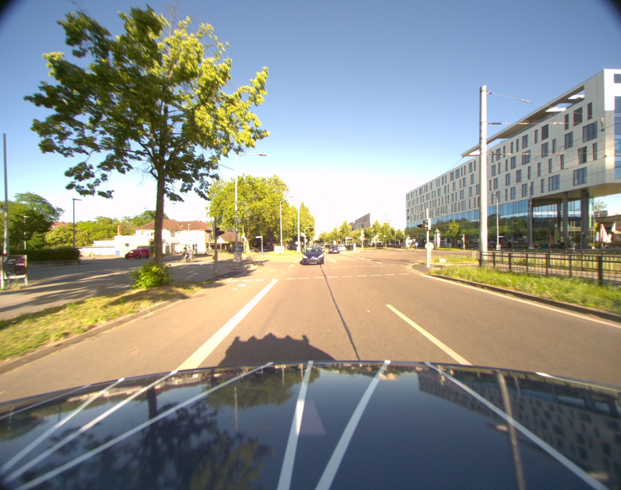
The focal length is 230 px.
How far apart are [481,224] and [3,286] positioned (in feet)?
73.5

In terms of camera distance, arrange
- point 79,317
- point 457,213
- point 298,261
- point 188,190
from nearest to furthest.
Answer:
point 79,317 < point 188,190 < point 298,261 < point 457,213

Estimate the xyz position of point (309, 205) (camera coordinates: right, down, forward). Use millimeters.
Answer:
(-225, -9684, 55511)

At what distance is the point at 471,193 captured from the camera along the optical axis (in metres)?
65.8

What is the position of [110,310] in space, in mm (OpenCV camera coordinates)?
(-5137, 1686, 5798)

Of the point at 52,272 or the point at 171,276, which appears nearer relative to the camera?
the point at 171,276

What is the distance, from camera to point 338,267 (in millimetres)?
15926

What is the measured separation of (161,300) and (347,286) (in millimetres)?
6341

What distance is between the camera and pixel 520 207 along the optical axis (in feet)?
165

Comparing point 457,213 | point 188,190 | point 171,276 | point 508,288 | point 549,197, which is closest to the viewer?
point 508,288

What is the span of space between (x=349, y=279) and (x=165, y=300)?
7252 millimetres

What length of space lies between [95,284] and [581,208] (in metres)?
66.0

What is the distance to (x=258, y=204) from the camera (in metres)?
39.5

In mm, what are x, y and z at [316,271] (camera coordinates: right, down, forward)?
(343, 1651, 13979)

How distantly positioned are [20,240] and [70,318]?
3887 centimetres

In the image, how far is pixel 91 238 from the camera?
3017 inches

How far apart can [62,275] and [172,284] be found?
37.0ft

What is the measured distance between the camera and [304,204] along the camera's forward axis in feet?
178

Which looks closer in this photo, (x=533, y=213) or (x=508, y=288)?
(x=508, y=288)

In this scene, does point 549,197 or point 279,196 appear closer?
point 279,196

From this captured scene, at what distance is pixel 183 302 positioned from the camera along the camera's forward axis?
736 centimetres

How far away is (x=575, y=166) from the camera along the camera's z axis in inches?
1568

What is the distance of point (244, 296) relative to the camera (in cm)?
802
